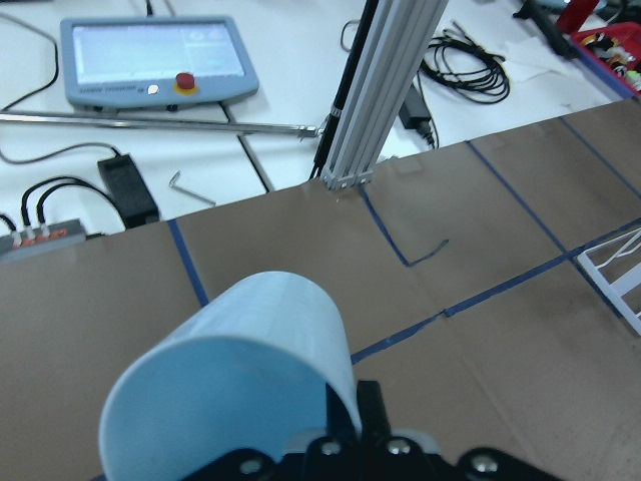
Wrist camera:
Find the depth of the spot at pixel (35,246).
Options: 50.9 cm | 147.8 cm | 86.7 cm | 252.0 cm
-> 50.9 cm
What depth would a depth sensor at the camera report for the spot at pixel (153,284)?
Options: 49.7 cm | 77.5 cm | 31.9 cm
-> 49.7 cm
Depth reading at the spot at pixel (542,131)?
Options: 45.1 cm | 82.4 cm
-> 82.4 cm
Which object has the greater depth, the spot at pixel (483,370) or the spot at pixel (413,212)?
Options: the spot at pixel (413,212) | the spot at pixel (483,370)
-> the spot at pixel (413,212)
the camera and the spot at pixel (13,365) more than 30 cm apart?
Options: No | Yes
-> Yes
Is the spot at pixel (87,227) out past 100 cm from the camera?
Options: Yes | No
-> No
